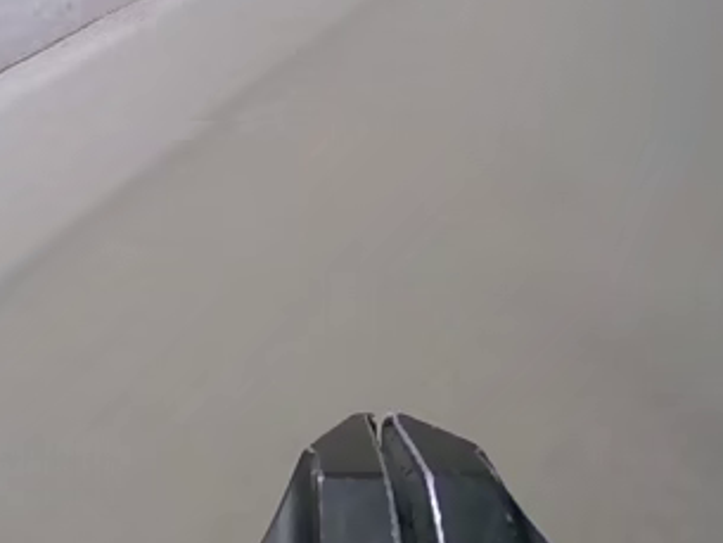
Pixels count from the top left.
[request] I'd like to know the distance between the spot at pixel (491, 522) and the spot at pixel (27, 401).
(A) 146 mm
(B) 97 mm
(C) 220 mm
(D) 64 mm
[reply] A
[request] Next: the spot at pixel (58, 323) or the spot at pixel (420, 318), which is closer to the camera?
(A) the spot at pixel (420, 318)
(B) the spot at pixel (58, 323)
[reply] B
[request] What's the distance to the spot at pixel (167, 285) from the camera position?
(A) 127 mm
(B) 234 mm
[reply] B
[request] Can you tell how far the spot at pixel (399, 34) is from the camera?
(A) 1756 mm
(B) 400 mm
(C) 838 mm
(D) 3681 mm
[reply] B
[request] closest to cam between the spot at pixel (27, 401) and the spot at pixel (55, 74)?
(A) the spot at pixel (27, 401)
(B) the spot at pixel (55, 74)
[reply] A
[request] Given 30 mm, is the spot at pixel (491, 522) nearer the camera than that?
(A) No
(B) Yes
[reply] A
